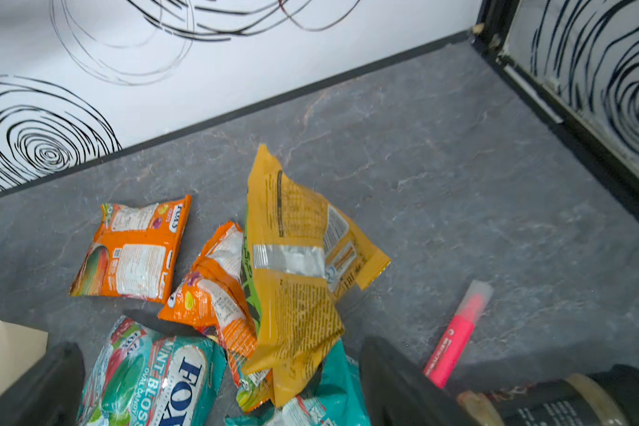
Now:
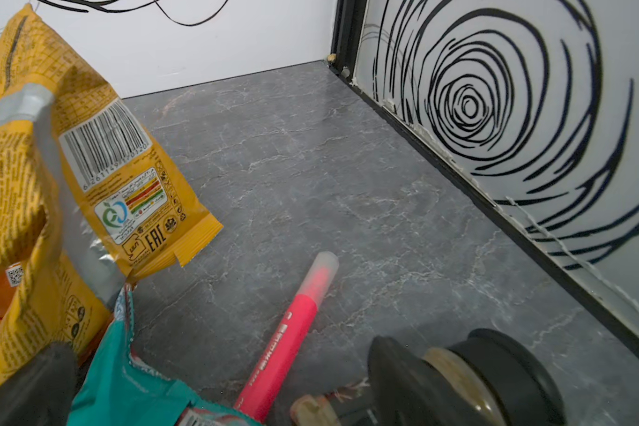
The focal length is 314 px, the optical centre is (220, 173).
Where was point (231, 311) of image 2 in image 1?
[400, 319]
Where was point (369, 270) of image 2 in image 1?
[522, 295]
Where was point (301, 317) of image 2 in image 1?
[462, 335]
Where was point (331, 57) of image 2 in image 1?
[478, 28]
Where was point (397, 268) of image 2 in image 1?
[550, 295]
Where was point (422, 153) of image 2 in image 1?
[589, 162]
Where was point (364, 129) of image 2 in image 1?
[520, 138]
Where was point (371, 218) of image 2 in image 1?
[525, 244]
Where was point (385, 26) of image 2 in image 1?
out of view
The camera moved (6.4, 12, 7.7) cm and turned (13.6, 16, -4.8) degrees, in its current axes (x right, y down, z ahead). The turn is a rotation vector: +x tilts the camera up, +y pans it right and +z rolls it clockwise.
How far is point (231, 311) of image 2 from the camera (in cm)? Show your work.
Match in image 1: (400, 319)
Lens distortion: small, but non-square pixels can throw off triangulation
Depth: about 20.4 cm
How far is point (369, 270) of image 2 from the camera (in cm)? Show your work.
Match in image 1: (522, 295)
Lens distortion: small, but non-square pixels can throw off triangulation
Depth: about 21.4 cm
